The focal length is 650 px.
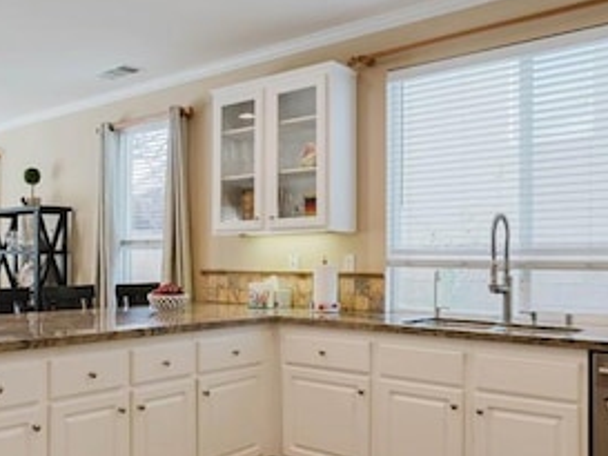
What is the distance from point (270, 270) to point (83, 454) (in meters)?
2.31

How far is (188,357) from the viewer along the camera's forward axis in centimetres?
318

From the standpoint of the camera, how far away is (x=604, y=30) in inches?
146

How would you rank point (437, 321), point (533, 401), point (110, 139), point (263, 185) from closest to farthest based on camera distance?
point (533, 401), point (437, 321), point (263, 185), point (110, 139)

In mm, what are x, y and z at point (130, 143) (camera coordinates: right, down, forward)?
(-1528, -742, 5561)

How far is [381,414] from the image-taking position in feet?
11.2

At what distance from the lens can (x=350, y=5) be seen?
413 centimetres

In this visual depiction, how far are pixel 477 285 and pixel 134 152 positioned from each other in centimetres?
302

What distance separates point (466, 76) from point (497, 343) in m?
1.67

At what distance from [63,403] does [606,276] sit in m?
2.73

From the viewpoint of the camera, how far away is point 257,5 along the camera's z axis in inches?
157

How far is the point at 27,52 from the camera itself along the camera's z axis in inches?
176

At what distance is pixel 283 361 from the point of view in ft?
12.4

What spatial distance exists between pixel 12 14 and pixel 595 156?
333 centimetres

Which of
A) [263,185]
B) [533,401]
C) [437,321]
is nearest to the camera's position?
[533,401]

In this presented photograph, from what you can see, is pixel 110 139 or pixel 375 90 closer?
pixel 375 90

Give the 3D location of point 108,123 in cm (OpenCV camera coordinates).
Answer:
(-174, -93, 560)

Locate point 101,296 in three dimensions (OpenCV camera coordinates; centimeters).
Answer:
(-177, 60, 542)

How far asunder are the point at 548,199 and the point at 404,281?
90 cm

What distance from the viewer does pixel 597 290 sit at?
3683 millimetres

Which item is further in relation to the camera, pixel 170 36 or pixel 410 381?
pixel 170 36

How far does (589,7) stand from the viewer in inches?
148
